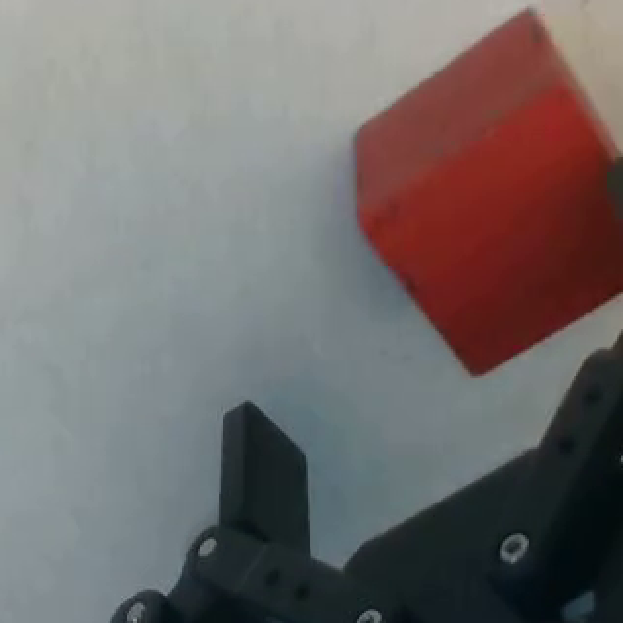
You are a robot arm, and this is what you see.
the cube at [498, 191] - width	4.9 cm
